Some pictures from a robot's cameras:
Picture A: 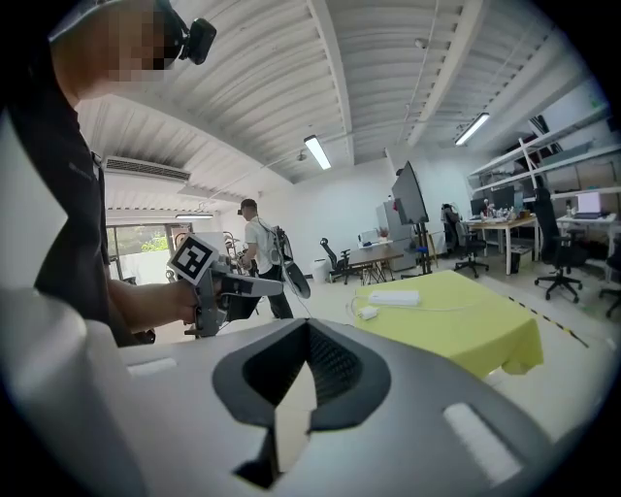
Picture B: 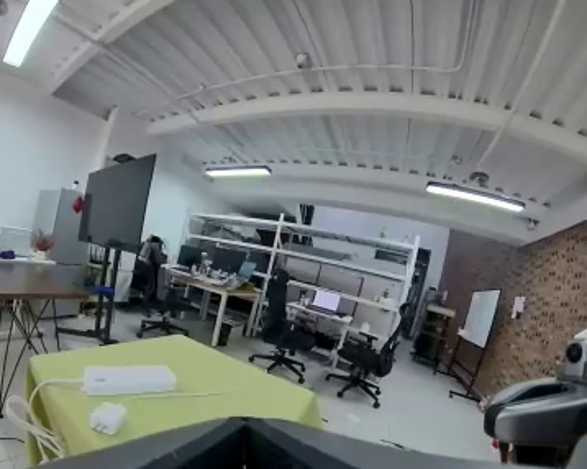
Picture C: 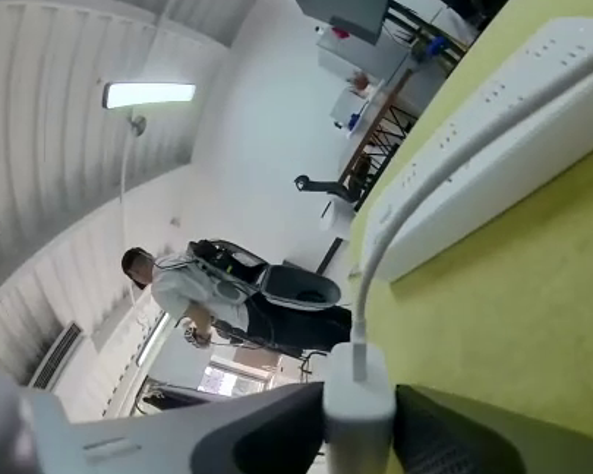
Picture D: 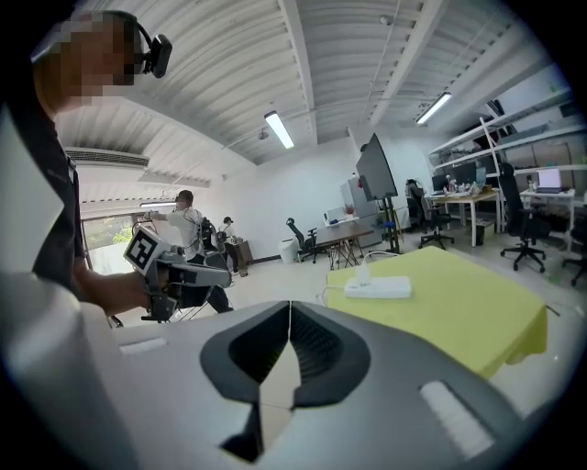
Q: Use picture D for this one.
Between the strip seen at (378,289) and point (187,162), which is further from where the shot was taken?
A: Point (187,162)
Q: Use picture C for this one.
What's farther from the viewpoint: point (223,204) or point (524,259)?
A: Point (223,204)
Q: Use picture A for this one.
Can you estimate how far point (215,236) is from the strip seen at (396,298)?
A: 236 centimeters
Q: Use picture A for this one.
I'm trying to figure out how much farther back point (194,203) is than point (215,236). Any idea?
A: 156 centimeters
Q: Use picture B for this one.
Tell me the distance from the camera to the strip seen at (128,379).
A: 40 centimeters
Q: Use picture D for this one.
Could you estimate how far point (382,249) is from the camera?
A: 244 centimeters
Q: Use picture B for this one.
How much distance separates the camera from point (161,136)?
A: 368 centimeters
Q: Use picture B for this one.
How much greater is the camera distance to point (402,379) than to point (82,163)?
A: 62 centimeters
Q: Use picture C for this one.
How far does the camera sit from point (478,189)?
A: 8 centimeters
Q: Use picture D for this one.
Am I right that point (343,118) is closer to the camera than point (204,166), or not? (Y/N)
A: Y
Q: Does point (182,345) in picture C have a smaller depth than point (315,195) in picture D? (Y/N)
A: Y
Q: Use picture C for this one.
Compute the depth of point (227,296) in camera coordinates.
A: 111 centimeters
